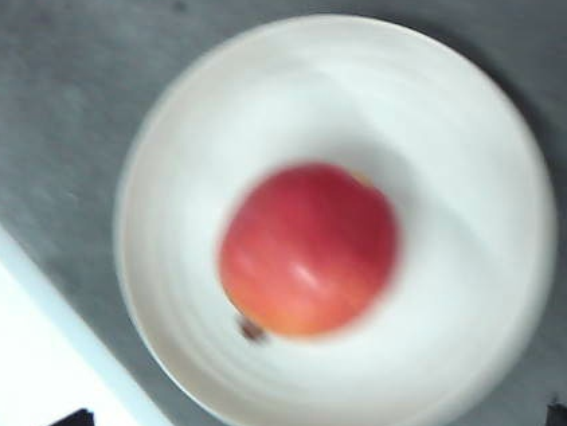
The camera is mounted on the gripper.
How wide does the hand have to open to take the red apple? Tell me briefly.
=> Close to 64 mm.
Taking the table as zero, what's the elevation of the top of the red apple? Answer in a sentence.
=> Its top is 72 mm up.
